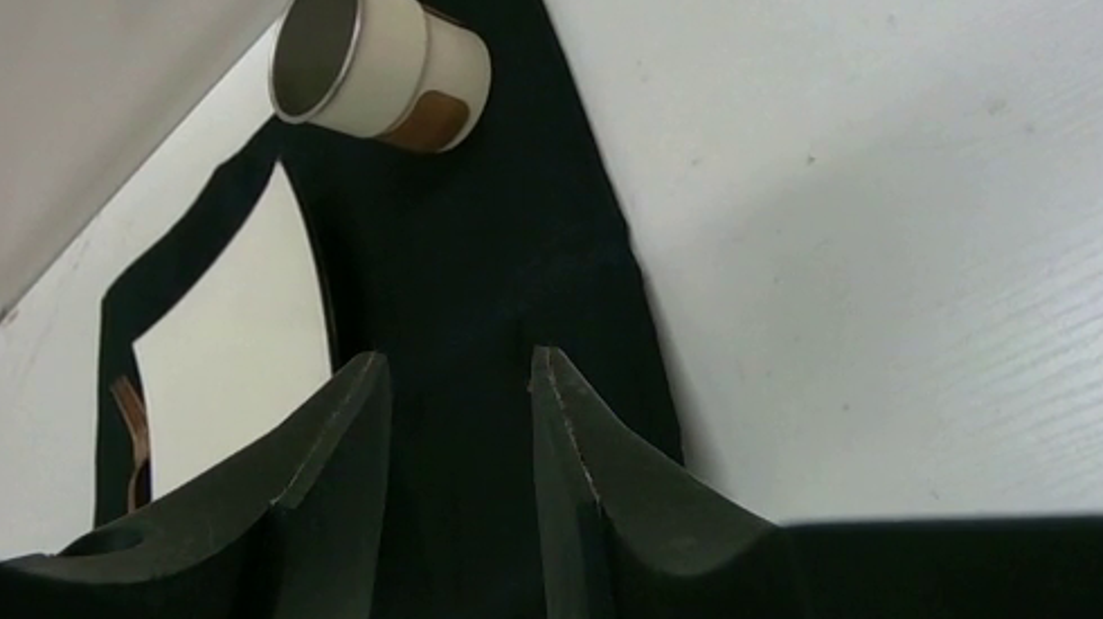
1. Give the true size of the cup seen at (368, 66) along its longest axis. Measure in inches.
It measures roughly 4 in.
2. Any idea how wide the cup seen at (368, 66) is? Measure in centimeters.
7 cm
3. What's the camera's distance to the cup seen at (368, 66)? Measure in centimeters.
Looks like 38 cm.
